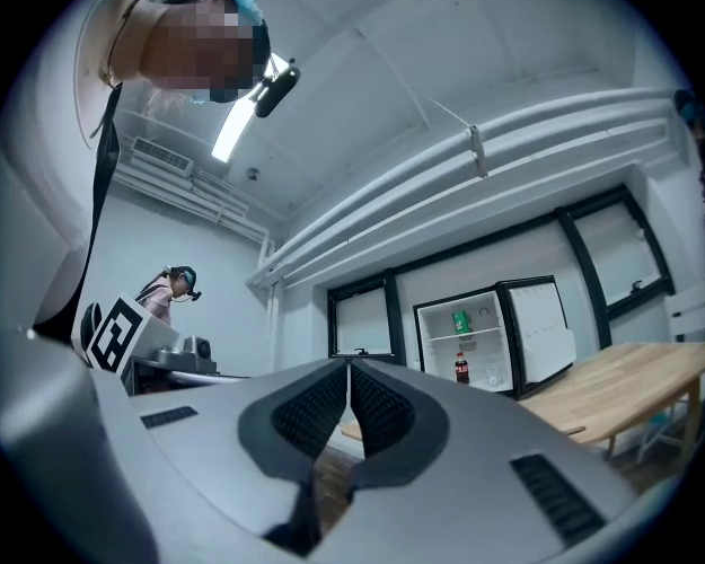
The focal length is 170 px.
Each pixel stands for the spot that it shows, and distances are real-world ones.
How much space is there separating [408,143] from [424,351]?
2.030 meters

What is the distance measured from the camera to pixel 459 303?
743mm

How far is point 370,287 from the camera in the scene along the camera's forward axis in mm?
1900

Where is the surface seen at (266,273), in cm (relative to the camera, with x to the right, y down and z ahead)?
(-119.6, -11.3, 222.3)

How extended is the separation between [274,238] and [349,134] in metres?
1.978

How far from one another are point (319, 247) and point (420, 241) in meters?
0.958

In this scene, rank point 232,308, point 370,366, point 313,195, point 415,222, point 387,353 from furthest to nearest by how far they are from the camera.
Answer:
point 313,195 → point 232,308 → point 387,353 → point 415,222 → point 370,366

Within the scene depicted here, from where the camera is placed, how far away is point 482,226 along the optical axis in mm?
1085

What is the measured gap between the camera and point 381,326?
1.722m

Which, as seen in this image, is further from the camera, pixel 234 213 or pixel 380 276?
pixel 234 213

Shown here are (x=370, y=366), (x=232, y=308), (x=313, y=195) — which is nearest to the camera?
(x=370, y=366)

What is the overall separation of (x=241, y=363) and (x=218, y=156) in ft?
8.348

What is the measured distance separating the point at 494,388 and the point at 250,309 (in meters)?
2.776

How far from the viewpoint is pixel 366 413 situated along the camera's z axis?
0.278 ft

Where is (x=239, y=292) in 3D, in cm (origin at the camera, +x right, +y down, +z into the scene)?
(-166.6, 16.9, 224.9)

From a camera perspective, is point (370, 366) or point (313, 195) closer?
point (370, 366)

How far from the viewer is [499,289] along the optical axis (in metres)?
0.567

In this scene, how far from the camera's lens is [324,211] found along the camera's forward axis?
2.230 m

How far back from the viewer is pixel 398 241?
1.465m

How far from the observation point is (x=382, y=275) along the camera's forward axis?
5.939 ft

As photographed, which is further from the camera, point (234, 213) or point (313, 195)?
point (313, 195)

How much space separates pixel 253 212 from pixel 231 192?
472 millimetres

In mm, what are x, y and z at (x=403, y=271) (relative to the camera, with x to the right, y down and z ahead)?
(523, -109, 1707)
